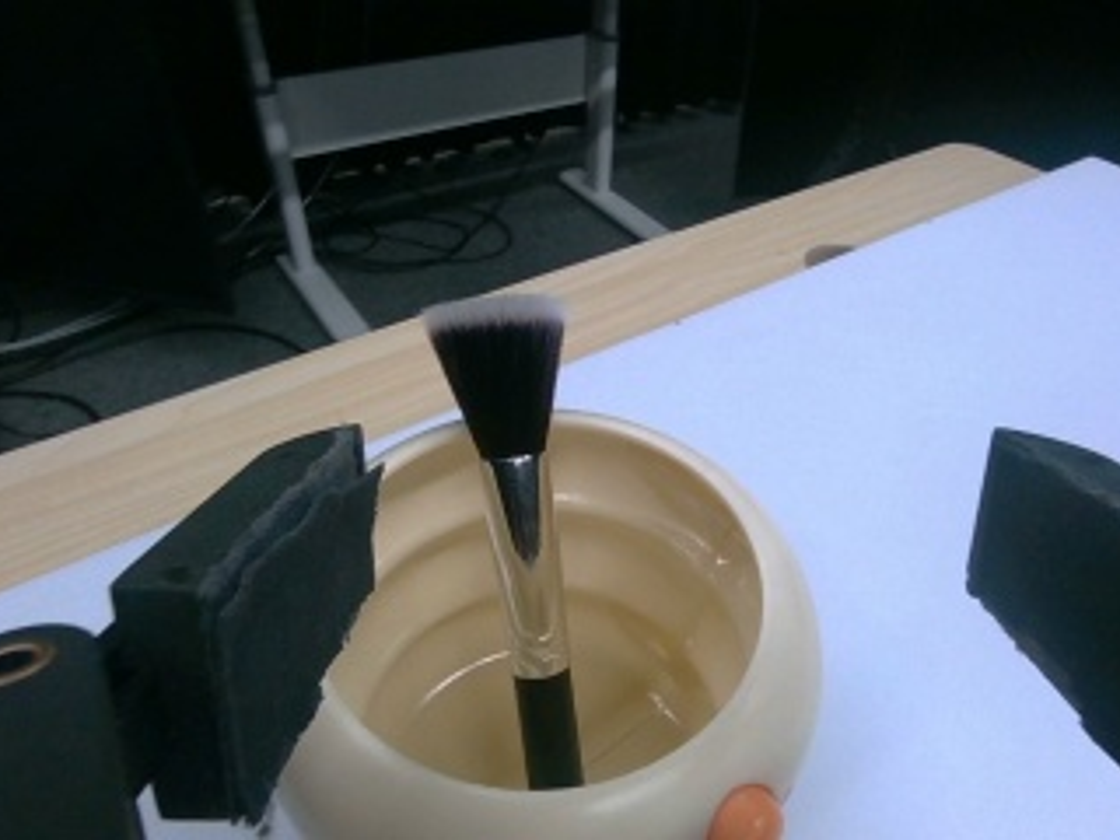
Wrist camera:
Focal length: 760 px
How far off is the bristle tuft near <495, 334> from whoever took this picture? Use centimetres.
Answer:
14.8 cm
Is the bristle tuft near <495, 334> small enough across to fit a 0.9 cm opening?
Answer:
No
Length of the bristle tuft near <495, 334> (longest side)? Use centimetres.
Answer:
3.2 cm
